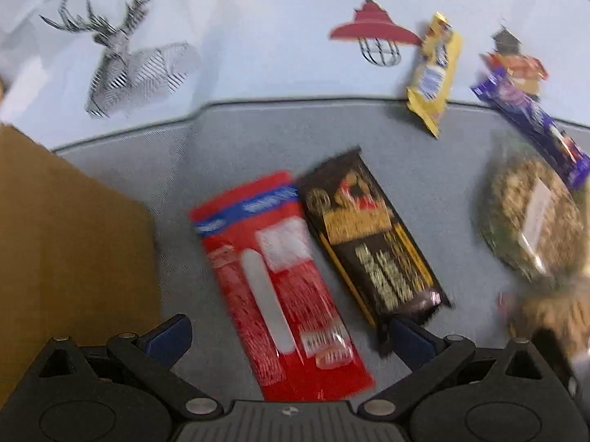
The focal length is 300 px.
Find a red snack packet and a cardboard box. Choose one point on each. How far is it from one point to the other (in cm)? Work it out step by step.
Red snack packet: pixel (278, 282), depth ≈ 17.2 cm
Cardboard box: pixel (52, 250), depth ≈ 9.6 cm
Gap across the image ≈ 9.3 cm
Depth gap = 17.2 - 9.6 = 7.6 cm
Total distance = √(gap across the image² + depth gap²) = √(9.3² + 7.6²) = 12.0 cm
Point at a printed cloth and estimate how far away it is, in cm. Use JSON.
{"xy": [260, 42], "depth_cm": 19.9}
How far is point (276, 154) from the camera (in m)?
0.191
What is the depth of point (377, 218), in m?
0.167
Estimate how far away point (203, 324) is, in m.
0.177
